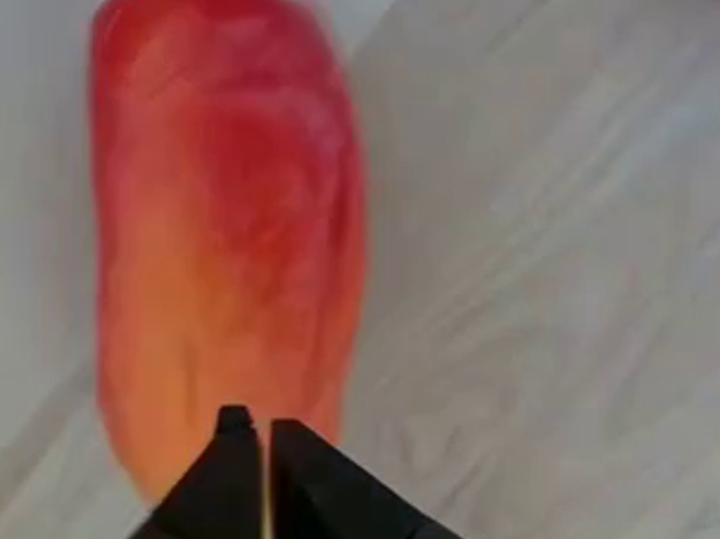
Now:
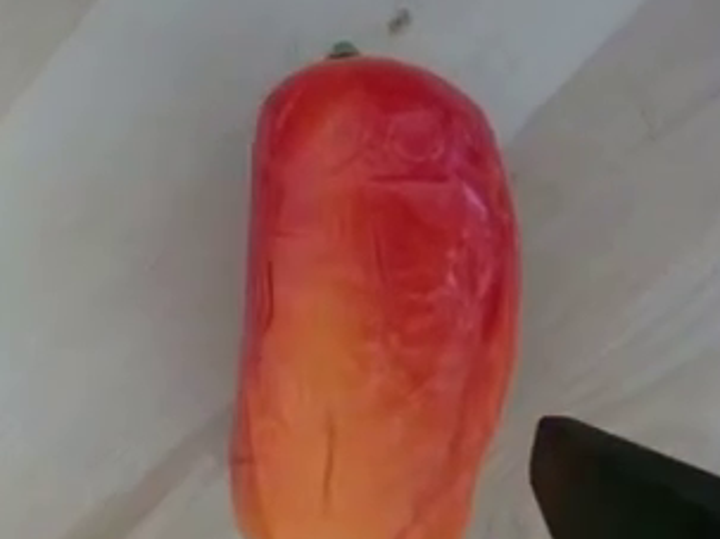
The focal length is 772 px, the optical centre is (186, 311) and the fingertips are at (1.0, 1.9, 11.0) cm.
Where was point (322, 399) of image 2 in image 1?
[176, 324]
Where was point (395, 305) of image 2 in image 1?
[238, 221]
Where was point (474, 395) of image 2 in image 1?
[329, 306]
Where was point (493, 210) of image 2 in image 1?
[334, 115]
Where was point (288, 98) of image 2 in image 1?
[114, 13]
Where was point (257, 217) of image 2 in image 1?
[95, 143]
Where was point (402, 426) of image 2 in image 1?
[260, 343]
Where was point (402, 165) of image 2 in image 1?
[236, 74]
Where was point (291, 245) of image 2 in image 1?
[130, 168]
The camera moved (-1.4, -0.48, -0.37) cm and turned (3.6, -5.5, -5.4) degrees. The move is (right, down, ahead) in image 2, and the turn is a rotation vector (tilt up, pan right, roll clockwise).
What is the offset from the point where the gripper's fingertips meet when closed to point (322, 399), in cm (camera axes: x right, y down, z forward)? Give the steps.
In image 1: (176, 324)
Lens distortion: small
With the camera's turn undone = (176, 324) rotated by (-3.6, 5.5, 5.4) degrees = (247, 375)
Disparity in x = 247 − 322 = -75 px
Pixels from centre = 247 − 186 = 61 px
Depth = (focal length × move right − pixels from centre × move ahead) ÷ disparity = (772 × (-1.4) − 61 × (-0.37)) ÷ (-75) = (-1080.8 − (-22.57)) ÷ (-75) = -1058.23 ÷ (-75) = 14.1 cm
Right of the camera = (x − centre x) × depth ÷ focal length = (322 − 186) × 14.1 ÷ 772 = 2.5 cm
Down from the camera = (y − centre y) × depth ÷ focal length = (399 − 311) × 14.1 ÷ 772 = 1.6 cm
From the fingertips = (right, down, depth) − fingertips = (2.5, 1.6, 14.1) − (1.0, 1.9, 11.0) = (1.5, -0.3, 3.1) cm
Between the fingers? no
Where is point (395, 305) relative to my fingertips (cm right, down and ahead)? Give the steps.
In image 1: (238, 221)
Lens distortion: small
With the camera's turn undone = (238, 221) rotated by (-3.6, 5.5, 5.4) degrees = (319, 278)
Disparity in x = 319 − 395 = -76 px
Pixels from centre = 319 − 186 = 133 px
Depth = (focal length × move right − pixels from centre × move ahead) ÷ disparity = (772 × (-1.4) − 133 × (-0.37)) ÷ (-76) = (-1080.8 − (-49.21)) ÷ (-76) = -1031.59 ÷ (-76) = 13.6 cm
Right of the camera = (x − centre x) × depth ÷ focal length = (395 − 186) × 13.6 ÷ 772 = 3.7 cm
Down from the camera = (y − centre y) × depth ÷ focal length = (305 − 311) × 13.6 ÷ 772 = -0.1 cm
From the fingertips = (right, down, depth) − fingertips = (3.7, -0.1, 13.6) − (1.0, 1.9, 11.0) = (2.7, -2.0, 2.6) cm
Between the fingers? no
